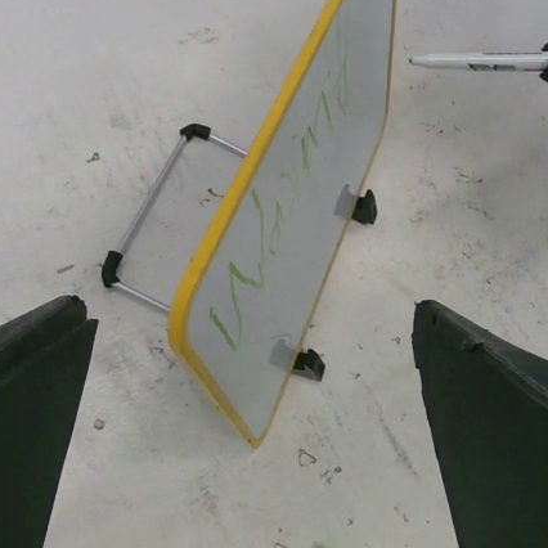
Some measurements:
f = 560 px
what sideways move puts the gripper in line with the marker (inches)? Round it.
right by 5

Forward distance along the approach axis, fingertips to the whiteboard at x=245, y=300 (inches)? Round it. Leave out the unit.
2

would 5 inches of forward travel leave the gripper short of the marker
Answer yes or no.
Yes.

